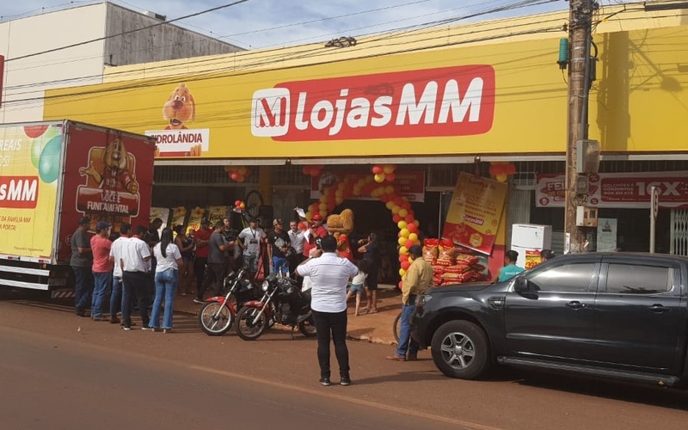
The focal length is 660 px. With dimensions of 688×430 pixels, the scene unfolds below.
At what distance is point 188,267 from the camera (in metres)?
15.2

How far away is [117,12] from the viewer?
26.5 m

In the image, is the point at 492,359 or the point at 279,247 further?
the point at 279,247

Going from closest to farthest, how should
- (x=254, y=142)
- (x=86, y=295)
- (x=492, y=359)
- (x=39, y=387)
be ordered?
(x=39, y=387), (x=492, y=359), (x=86, y=295), (x=254, y=142)

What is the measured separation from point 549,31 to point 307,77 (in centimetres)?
542

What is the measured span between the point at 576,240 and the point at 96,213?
8520 mm

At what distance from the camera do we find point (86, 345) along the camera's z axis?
30.3ft

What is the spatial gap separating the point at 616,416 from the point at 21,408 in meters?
5.66

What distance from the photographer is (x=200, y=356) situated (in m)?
8.84

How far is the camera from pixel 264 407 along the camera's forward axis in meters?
6.32

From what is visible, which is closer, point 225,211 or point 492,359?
point 492,359

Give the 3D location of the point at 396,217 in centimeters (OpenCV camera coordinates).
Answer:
(113, 5, 1420)

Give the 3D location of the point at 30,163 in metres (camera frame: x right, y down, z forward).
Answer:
(-5.88, -0.96, 12.29)

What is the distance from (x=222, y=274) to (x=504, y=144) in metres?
6.33

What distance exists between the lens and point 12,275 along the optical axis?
12.6 meters

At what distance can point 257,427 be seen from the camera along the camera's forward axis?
5602mm

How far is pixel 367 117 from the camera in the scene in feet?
46.2

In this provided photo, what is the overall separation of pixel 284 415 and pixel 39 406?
2.23 meters

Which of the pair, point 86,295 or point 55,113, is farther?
point 55,113

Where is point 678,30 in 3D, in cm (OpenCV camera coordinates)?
(560, -308, 1095)

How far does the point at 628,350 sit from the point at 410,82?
7.97 meters

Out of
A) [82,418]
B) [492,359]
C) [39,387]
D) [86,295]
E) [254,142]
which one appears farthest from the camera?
[254,142]

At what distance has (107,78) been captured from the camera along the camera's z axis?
2312cm
